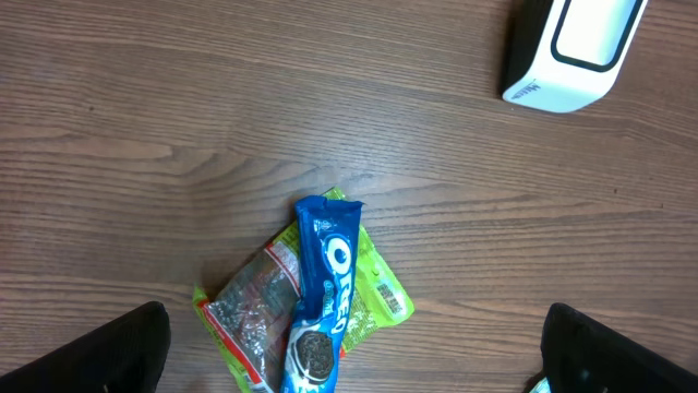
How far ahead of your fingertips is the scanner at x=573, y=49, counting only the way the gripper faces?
27.7 cm
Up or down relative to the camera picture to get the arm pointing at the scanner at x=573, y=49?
up
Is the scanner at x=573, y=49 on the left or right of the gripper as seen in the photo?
right
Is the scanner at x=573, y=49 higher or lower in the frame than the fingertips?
higher
